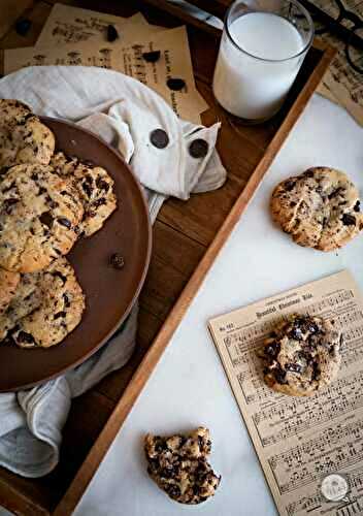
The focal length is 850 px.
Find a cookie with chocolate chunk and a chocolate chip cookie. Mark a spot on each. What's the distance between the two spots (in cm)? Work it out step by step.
Cookie with chocolate chunk: pixel (52, 309), depth ≈ 72.8 cm
Chocolate chip cookie: pixel (89, 191), depth ≈ 75.3 cm
Difference across the image ≈ 10.7 cm
Depth difference = 75.3 − 72.8 = 2.5 cm
Total distance = √(difference across the image² + depth difference²) = √(10.7² + 2.5²) = 11.0 cm
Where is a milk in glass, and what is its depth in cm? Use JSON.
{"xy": [257, 65], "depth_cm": 80.0}
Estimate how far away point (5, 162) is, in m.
0.75
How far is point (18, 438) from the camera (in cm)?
75.7
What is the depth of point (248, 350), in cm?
81.0
